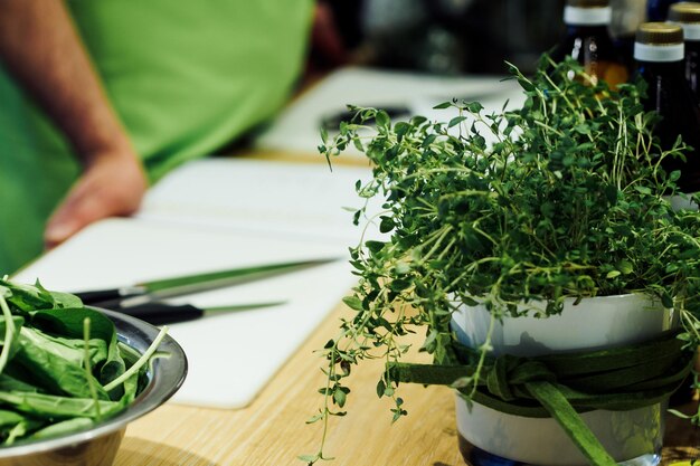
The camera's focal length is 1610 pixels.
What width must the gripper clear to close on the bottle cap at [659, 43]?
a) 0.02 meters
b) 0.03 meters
b
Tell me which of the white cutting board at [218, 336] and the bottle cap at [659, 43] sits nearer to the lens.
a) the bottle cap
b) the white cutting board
a
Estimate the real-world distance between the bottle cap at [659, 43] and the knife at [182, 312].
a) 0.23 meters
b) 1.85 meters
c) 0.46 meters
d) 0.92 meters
c
